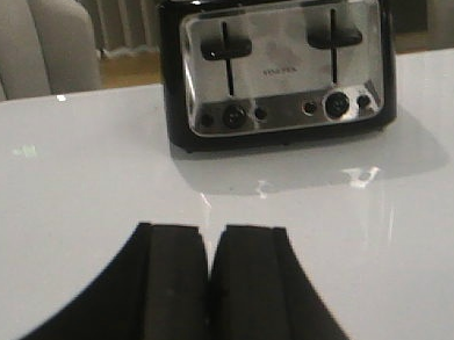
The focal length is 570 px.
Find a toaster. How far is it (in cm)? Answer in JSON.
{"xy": [276, 51], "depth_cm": 60.7}
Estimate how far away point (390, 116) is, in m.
0.639
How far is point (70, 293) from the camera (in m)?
0.447
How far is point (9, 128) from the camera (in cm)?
80.7
